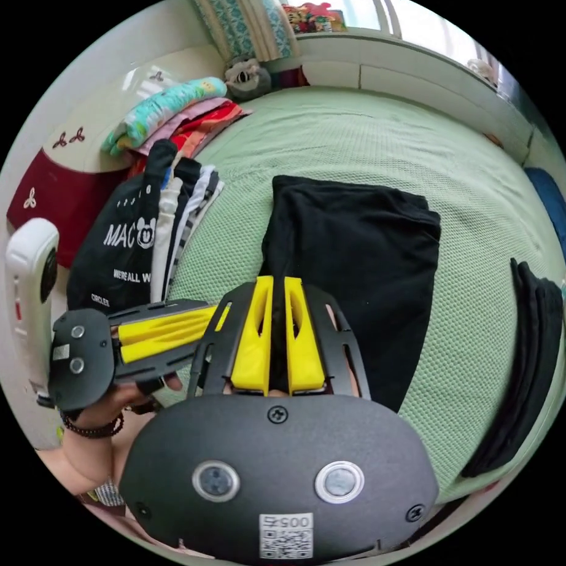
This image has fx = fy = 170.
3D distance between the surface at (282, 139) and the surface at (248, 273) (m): 0.41
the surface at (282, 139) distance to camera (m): 0.38
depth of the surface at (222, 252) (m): 0.27
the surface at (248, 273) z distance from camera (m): 0.24
